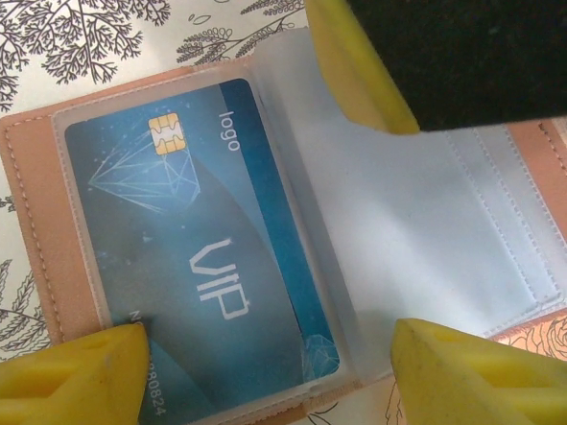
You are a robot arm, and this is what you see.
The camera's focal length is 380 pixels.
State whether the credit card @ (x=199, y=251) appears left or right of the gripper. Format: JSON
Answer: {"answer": "left"}
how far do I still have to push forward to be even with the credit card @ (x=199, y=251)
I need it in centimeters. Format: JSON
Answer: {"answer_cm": 1.5}
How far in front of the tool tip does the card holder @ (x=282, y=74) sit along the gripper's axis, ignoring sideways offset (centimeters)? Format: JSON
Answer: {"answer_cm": 4.2}
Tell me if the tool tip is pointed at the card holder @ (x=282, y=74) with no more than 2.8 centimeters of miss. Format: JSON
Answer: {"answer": false}
